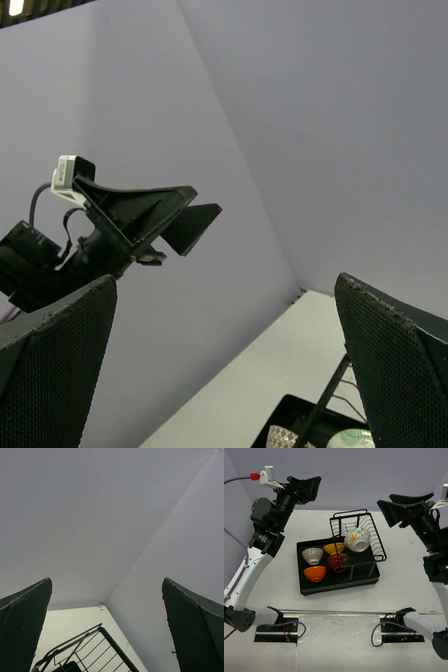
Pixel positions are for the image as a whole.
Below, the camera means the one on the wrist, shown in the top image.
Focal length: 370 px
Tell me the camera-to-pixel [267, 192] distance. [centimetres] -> ~103.0cm
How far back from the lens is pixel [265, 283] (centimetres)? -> ~109.8cm
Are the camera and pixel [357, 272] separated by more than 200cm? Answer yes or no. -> no
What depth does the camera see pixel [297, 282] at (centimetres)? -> ~115.4cm
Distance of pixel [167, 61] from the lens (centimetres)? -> ~90.0cm
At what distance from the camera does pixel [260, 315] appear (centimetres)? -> ~109.0cm
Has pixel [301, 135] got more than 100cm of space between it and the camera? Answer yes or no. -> no
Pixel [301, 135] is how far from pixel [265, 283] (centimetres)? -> ~46.9cm
